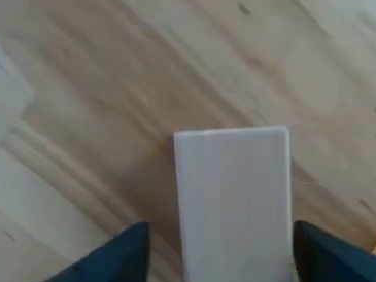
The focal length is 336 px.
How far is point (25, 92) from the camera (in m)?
0.109
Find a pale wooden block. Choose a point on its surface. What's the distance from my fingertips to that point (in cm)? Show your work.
Where the fingertips would meet: at (226, 235), depth ~ 10.9 cm
Pale wooden block: at (231, 198), depth ~ 8.7 cm
Forward = object depth - fingertip depth = 8.7 - 10.9 = -2.2 cm
Right of the fingertips ~ -0.1 cm
Down from the fingertips ~ -1.3 cm
Distance = sqrt(forward**2 + right**2 + down**2) = sqrt((-2.2)**2 + (-0.1)**2 + (-1.3)**2) = 2.6 cm
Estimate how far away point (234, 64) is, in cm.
11.3
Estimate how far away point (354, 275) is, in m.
0.072
